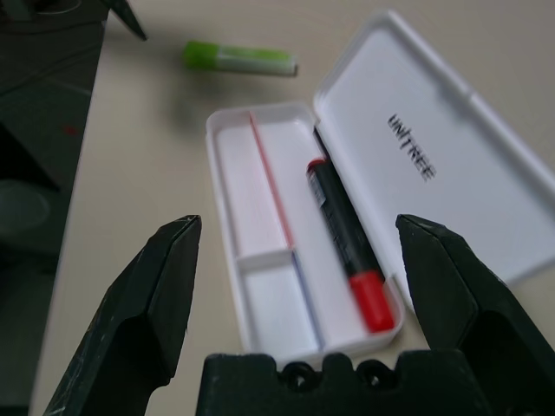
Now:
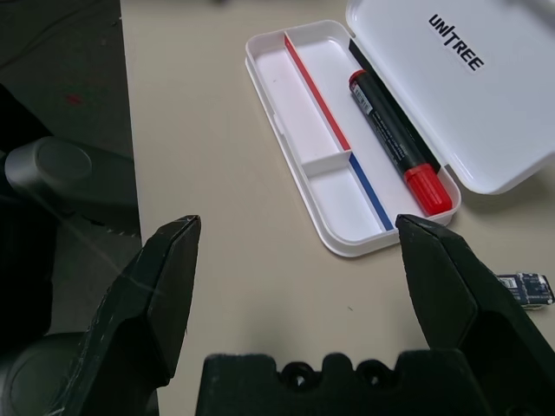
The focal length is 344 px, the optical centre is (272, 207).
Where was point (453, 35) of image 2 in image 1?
[408, 140]
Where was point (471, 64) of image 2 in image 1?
[424, 173]
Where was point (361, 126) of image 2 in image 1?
[312, 220]
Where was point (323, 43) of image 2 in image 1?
[289, 124]
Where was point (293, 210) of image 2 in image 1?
[222, 308]
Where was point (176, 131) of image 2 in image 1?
[116, 202]
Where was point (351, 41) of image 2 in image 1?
[315, 127]
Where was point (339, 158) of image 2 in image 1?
[281, 253]
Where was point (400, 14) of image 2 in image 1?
[362, 108]
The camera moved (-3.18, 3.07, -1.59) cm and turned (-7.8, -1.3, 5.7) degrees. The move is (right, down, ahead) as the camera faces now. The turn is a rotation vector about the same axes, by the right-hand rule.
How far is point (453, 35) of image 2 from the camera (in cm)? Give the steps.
Same point in image 1: (408, 140)
Lens distortion: small
Without the rotation = (408, 140) rotated by (7.8, 1.3, -5.7) degrees = (413, 74)
Parallax in x = 413 - 453 = -40 px
Pixels from centre = 413 - 272 = 141 px
Depth = (focal length * move right - pixels from centre * move ahead) / parallax = (344 * (-3.18) - 141 * (-1.59)) / (-40) = (-1093.92 - (-224.19)) / (-40) = -869.73 / (-40) = 21.7 cm
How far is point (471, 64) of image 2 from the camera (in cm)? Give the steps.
Same point in image 1: (424, 173)
Lens distortion: small
Without the rotation = (424, 173) rotated by (7.8, 1.3, -5.7) degrees = (431, 108)
Parallax in y = 108 - 64 = 44 px
Pixels from centre = 108 - 207 = -99 px
Depth = (focal length * move down - pixels from centre * move ahead) / parallax = (344 * 3.07 - (-99) * (-1.59)) / 44 = (1056.08 - 157.41) / 44 = 898.67 / 44 = 20.4 cm
